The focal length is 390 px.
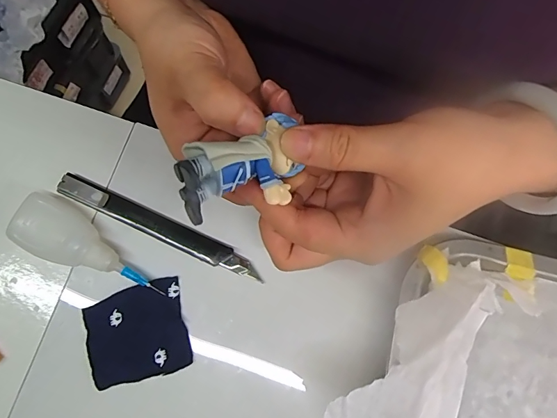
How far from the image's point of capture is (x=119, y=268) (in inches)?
9.16

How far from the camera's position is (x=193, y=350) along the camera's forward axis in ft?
0.777

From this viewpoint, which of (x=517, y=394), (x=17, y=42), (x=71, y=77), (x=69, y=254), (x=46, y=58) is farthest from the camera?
(x=71, y=77)

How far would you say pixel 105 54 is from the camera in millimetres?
925

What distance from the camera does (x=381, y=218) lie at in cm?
16.5

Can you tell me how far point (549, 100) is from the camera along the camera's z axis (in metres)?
0.181

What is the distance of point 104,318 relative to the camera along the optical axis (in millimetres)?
235

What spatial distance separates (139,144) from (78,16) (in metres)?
0.709

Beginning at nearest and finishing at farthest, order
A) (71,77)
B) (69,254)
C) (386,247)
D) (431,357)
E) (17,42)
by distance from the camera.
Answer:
(386,247) → (431,357) → (69,254) → (17,42) → (71,77)

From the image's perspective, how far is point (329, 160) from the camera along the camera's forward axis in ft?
0.519

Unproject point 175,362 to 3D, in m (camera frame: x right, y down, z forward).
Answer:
(-0.064, 0.094, 0.234)

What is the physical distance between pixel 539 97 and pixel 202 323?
8.24 inches

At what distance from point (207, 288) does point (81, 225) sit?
0.087m

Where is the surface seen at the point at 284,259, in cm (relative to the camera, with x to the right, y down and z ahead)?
(0.2, 2.5, 19.3)

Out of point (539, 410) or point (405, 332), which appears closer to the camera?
point (405, 332)

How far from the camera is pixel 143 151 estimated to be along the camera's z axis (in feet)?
0.863

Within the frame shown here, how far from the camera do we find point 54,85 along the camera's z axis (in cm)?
80.8

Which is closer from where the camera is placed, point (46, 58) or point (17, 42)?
point (17, 42)

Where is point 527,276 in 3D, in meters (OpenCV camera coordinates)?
(0.143, 0.039, 0.244)

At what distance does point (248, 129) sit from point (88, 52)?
0.863 m

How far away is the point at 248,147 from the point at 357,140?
4.2cm

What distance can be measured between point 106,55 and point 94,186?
2.741 ft

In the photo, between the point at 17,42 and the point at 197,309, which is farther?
the point at 17,42
